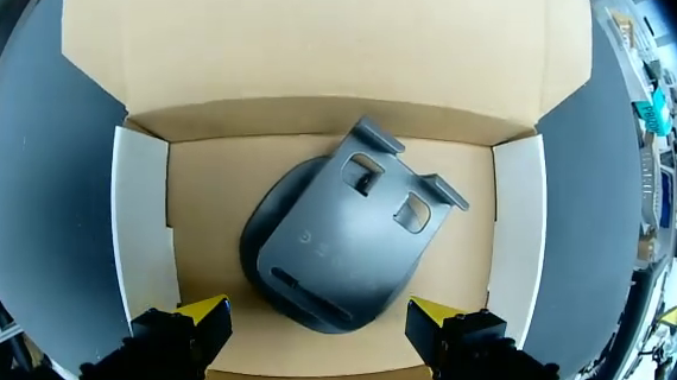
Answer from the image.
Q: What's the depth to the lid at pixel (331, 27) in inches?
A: 2.5
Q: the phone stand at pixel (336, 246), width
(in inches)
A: 2.8
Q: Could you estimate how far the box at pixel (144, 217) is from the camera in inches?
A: 3.9
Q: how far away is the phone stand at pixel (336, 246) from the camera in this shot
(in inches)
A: 3.8
